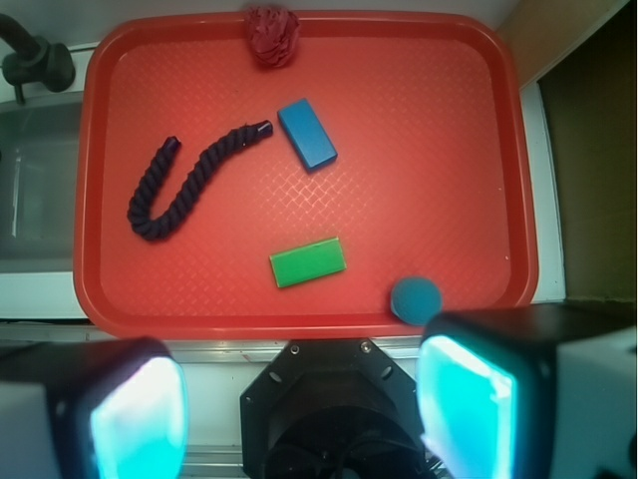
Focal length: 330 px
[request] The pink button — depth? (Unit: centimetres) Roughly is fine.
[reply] I can't answer that: there isn't a pink button in the photo.
